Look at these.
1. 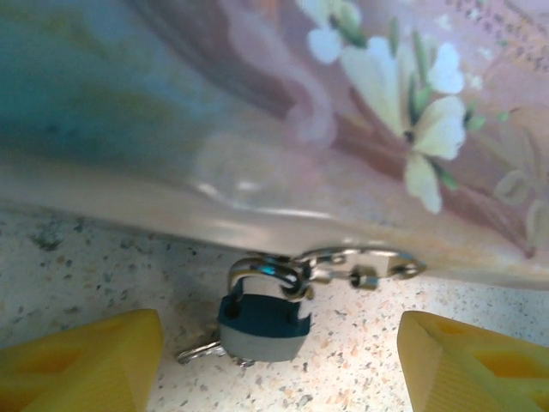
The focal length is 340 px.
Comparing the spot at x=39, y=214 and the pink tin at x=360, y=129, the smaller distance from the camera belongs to the pink tin at x=360, y=129.
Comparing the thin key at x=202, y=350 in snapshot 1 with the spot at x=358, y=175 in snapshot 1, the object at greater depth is the thin key at x=202, y=350 in snapshot 1.
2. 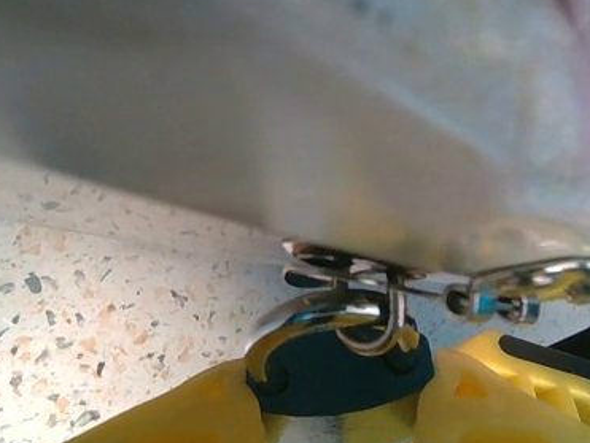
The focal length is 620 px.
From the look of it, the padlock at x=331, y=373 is 8.4 cm from the camera.
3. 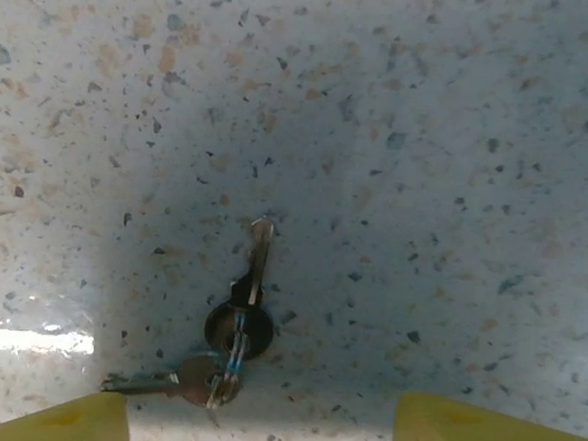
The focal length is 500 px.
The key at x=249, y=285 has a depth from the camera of 9.8 cm.
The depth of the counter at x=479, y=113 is 9.4 cm.
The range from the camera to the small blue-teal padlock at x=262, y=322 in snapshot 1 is 8.7 cm.
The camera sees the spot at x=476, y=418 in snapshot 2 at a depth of 7.3 cm.
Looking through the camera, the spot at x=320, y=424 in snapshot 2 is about 7.6 cm away.
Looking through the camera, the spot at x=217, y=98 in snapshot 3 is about 9.1 cm away.
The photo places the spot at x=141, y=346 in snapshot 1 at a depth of 8.2 cm.
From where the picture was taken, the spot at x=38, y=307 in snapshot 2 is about 14.2 cm away.
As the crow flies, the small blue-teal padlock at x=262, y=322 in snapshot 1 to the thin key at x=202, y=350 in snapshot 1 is 3.8 cm.
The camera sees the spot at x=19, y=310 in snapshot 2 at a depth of 13.9 cm.
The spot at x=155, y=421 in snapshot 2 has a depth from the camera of 7.4 cm.
